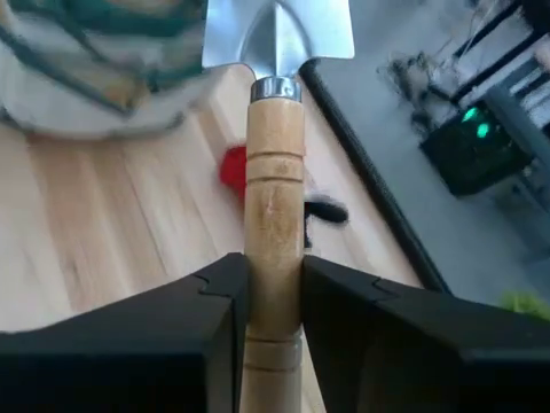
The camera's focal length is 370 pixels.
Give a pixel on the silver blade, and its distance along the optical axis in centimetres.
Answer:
(280, 33), 12.2 cm
